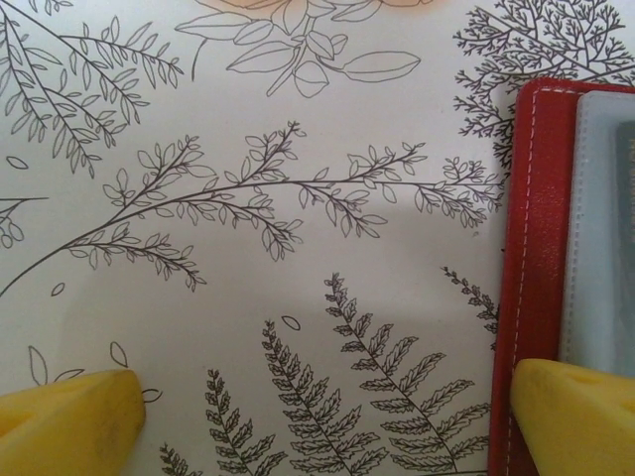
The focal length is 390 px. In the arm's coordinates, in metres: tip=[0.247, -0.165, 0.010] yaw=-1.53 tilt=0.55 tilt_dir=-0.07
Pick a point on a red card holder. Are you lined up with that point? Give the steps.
Red card holder: pixel (532, 290)
Spot straight below the gripper: (327, 378)
Offset right in the image ≈ 0.051 m
Offset up in the image ≈ 0.021 m
Image right, in the arm's axes = (cos(yaw), sin(yaw)) = (cos(-1.53), sin(-1.53)) = (0.041, -0.999)
Image up, in the arm's axes = (-sin(yaw), cos(yaw)) = (0.999, 0.041)
Move = offset right × image right + offset up × image up = 0.051 × (0.041, -0.999) + 0.021 × (0.999, 0.041) = (0.023, -0.050) m
Target = tip + move = (0.247, -0.165) + (0.023, -0.050) = (0.270, -0.215) m
Length of the move = √(0.023² + (-0.050)²) = 0.055 m
Lined up (within 0.02 m)? 0.055 ≥ 0.02, so no
